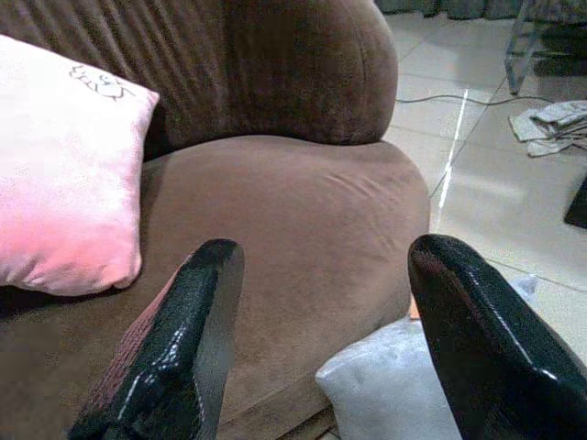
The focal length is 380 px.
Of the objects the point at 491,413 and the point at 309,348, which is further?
the point at 309,348

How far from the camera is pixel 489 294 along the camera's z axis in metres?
0.07

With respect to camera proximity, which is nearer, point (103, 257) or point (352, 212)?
point (103, 257)

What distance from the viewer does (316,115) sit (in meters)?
0.69

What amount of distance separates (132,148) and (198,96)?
0.24m

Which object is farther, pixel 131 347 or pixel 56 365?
pixel 56 365

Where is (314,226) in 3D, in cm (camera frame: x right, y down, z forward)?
(2.7, 0.9, 50.4)

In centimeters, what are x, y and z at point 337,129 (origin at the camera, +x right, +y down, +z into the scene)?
(8.0, -16.5, 68.7)

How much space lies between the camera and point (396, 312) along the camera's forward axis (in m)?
0.47

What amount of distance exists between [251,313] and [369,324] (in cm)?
13.7

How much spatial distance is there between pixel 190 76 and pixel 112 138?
0.853 feet

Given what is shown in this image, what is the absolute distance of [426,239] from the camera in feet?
0.30

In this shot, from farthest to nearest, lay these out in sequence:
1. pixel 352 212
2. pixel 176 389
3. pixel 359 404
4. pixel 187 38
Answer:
pixel 187 38, pixel 352 212, pixel 359 404, pixel 176 389

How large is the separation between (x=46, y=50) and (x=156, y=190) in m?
0.25

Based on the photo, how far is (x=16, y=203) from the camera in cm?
37.9

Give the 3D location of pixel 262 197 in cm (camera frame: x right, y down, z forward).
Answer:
(-4.6, -3.3, 55.3)

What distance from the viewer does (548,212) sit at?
1.04 meters

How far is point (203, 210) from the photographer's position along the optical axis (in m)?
0.54

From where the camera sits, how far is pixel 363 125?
2.228 feet

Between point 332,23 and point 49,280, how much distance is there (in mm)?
543

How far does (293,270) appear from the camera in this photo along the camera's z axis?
455 millimetres

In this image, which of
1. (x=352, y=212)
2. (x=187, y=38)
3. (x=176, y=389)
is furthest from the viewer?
(x=187, y=38)

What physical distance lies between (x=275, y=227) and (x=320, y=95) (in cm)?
29.1
